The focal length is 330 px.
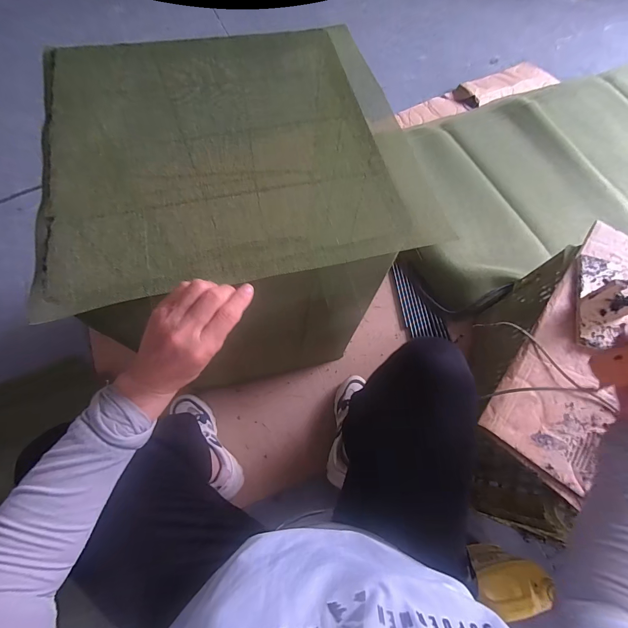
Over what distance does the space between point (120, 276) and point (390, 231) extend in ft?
0.961

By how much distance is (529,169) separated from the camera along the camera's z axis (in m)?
1.114

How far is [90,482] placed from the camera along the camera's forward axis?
0.288m

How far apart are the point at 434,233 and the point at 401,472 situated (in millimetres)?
724

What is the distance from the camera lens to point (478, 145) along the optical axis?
115.8cm

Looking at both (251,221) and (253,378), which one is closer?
(251,221)

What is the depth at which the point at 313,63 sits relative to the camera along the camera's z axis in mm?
487

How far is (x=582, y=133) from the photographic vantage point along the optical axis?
4.135ft

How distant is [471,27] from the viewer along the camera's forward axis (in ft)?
5.198

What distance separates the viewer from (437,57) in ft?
4.705

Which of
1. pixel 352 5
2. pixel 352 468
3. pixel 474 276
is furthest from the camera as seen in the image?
pixel 352 5

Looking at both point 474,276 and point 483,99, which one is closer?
point 474,276

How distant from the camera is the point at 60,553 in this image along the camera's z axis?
0.277m

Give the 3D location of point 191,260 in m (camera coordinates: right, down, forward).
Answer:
(-0.132, -0.057, 0.352)

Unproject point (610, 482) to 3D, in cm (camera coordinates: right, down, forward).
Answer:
(33.3, 18.9, 36.8)

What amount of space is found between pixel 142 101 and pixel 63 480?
0.453 meters

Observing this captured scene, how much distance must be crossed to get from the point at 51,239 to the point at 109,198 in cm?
7.5

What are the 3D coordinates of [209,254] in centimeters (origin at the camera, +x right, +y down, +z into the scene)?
(-11.4, -6.4, 35.7)

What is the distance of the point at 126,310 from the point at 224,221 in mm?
196

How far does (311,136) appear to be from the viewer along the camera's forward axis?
438 mm

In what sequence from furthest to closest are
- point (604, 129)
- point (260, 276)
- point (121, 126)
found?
point (604, 129) → point (121, 126) → point (260, 276)

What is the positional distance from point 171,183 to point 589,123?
1.620 metres
